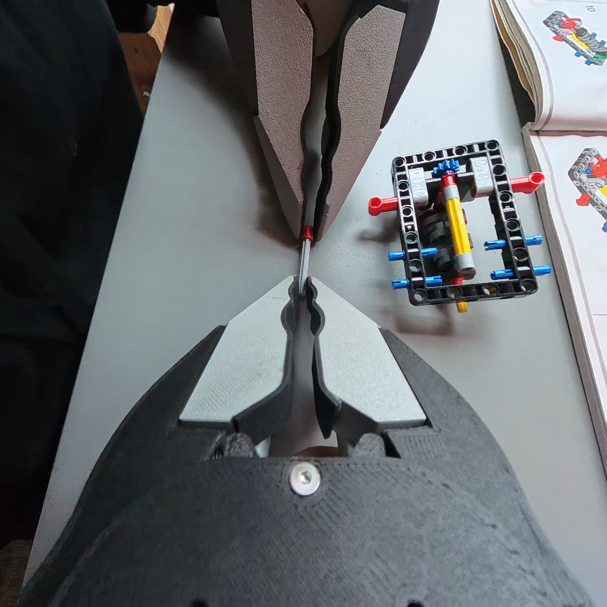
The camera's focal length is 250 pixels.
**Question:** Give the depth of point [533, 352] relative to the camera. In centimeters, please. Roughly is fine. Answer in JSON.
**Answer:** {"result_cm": 15}

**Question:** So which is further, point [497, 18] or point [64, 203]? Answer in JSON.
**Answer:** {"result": "point [497, 18]"}

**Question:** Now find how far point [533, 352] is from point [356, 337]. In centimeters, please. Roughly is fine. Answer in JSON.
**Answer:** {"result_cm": 13}

